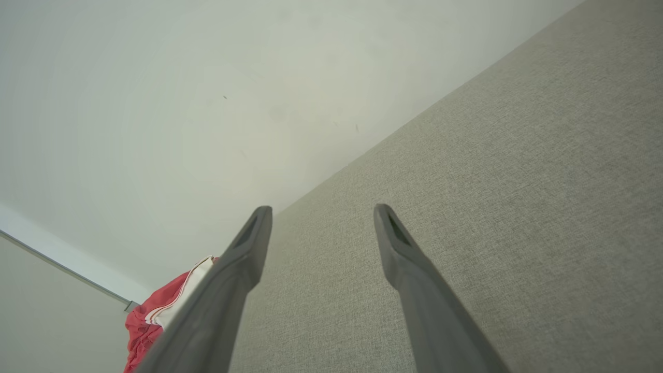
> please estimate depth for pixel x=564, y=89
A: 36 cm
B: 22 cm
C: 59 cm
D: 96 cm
B
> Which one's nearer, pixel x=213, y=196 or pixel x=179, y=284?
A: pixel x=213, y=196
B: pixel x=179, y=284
B
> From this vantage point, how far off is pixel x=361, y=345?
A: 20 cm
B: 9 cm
A
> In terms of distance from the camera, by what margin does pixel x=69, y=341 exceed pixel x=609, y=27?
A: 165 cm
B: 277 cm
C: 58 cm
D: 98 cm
C
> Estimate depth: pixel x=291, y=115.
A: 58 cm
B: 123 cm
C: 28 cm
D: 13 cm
A
